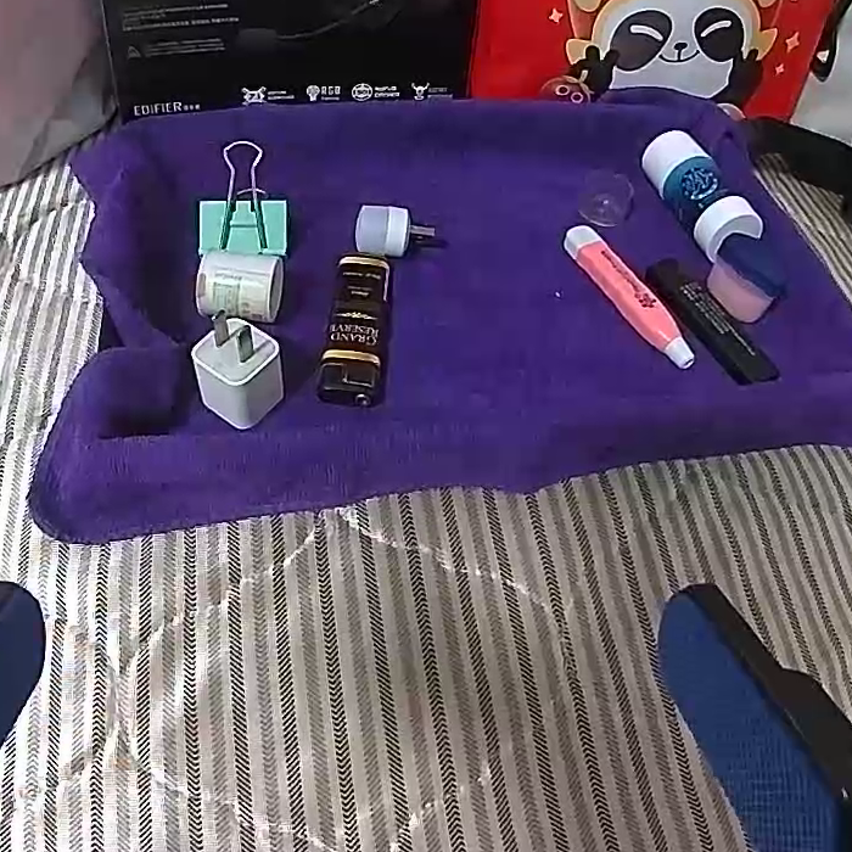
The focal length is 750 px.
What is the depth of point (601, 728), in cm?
21.8
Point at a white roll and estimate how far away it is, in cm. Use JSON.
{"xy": [239, 287], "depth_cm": 30.1}
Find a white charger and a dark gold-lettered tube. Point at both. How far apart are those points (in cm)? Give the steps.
White charger: at (239, 373), depth ≈ 26.8 cm
Dark gold-lettered tube: at (353, 330), depth ≈ 30.4 cm
Difference across the image ≈ 4.5 cm
Depth difference = 30.4 - 26.8 = 3.6 cm
Total distance = √(difference across the image² + depth difference²) = √(4.5² + 3.6²) = 5.8 cm
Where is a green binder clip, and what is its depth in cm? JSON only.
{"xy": [245, 225], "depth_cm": 34.1}
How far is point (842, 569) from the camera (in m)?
0.25
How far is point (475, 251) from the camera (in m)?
0.35
